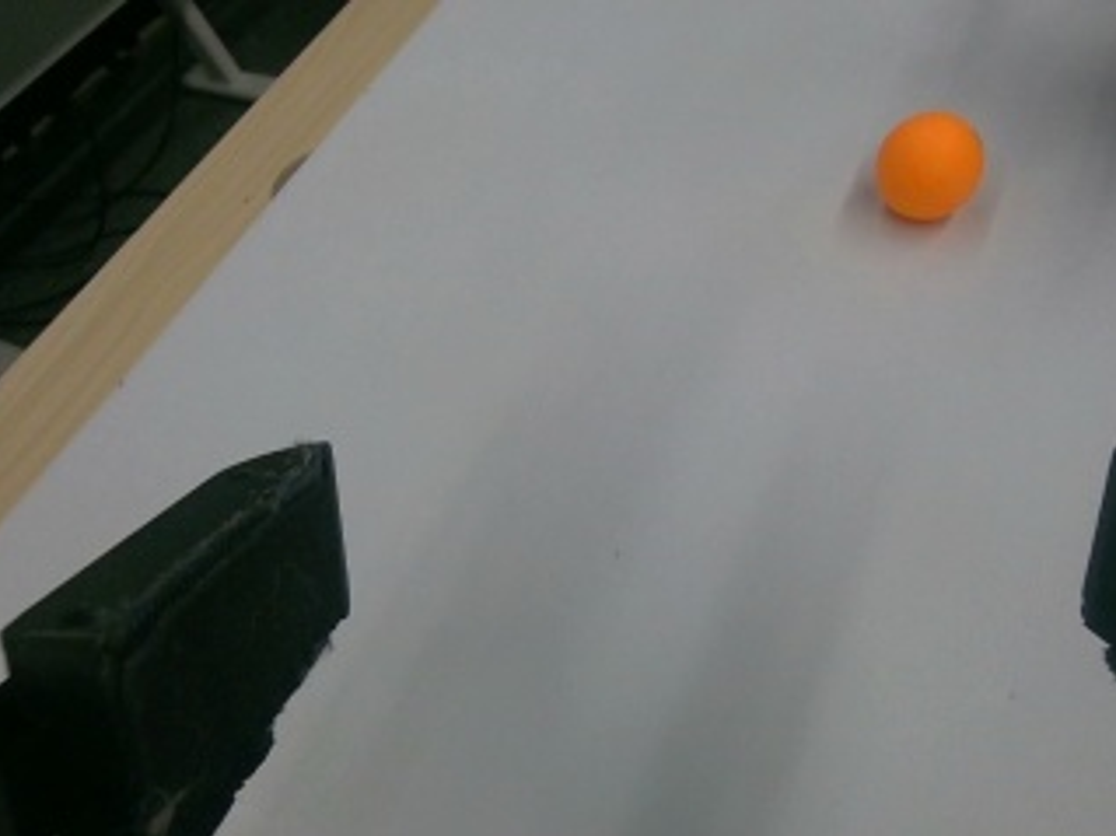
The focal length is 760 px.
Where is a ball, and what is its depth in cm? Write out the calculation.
Pixel: (932, 166)
Edges: (872, 169), (984, 169)
Apparent span = 984 - 872 = 112 px
Real span ~ 4.1 cm
Depth = focal length * real span / apparent span = 760 * 4.1 / 112 = 27.8 cm
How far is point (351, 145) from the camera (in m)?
0.402
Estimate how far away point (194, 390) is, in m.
0.334
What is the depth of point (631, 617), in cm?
25.1
